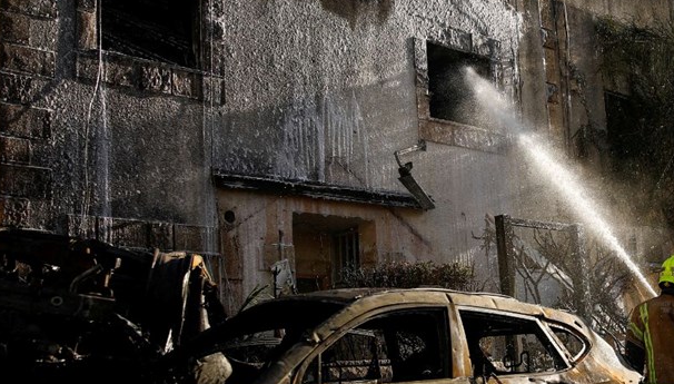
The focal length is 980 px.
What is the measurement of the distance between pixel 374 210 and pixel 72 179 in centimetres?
374

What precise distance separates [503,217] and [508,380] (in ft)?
24.9

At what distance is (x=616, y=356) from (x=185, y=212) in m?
5.52

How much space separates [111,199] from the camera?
10.0 m

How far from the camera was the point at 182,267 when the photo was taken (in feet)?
19.3

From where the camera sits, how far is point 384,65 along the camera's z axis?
500 inches

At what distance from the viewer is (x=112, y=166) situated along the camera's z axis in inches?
400

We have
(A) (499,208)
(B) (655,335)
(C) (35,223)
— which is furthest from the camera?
(A) (499,208)

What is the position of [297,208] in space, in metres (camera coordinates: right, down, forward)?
(-0.44, 0.19, 11.38)

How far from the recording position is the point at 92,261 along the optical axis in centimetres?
575

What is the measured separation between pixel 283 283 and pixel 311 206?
1095 mm

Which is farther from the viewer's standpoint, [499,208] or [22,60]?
[499,208]

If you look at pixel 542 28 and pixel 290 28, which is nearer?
pixel 290 28

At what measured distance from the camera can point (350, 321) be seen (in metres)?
4.72

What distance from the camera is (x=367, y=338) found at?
6211 millimetres

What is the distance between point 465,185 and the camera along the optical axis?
1312cm

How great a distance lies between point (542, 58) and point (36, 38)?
7.59m

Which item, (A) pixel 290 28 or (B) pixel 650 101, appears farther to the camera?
(B) pixel 650 101

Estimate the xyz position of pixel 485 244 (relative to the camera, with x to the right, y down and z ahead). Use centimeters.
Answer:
(199, 70, 1310)

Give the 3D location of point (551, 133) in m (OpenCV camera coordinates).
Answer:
(3.19, -0.89, 14.50)

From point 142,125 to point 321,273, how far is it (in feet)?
10.3

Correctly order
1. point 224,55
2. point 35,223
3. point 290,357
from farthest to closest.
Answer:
point 224,55 > point 35,223 > point 290,357

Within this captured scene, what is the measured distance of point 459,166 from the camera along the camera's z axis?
13132 millimetres
